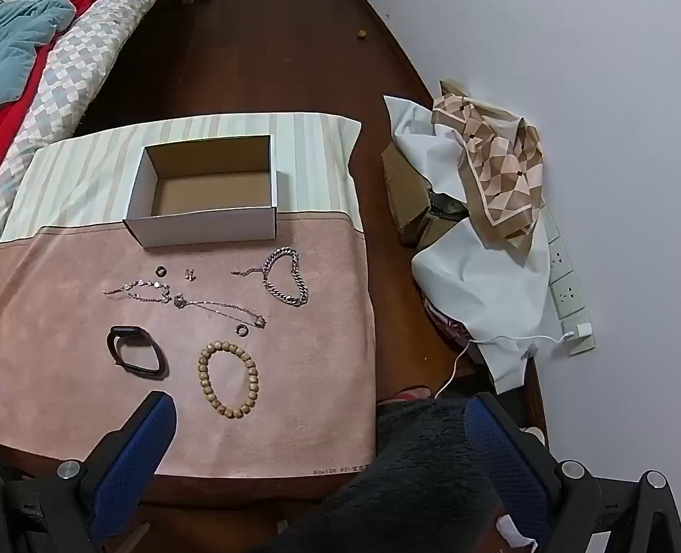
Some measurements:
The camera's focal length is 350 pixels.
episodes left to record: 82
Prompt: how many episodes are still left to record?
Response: 82 episodes

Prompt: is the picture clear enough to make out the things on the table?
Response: yes, fairly clear

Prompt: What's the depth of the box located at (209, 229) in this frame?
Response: 39 cm

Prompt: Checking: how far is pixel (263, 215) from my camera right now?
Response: 38 cm

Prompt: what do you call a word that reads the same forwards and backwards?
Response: a palindrome

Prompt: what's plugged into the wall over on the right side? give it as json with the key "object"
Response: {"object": "white plug with a cable"}

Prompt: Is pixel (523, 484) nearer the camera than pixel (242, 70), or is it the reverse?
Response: pixel (523, 484)

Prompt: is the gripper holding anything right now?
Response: no, nothing

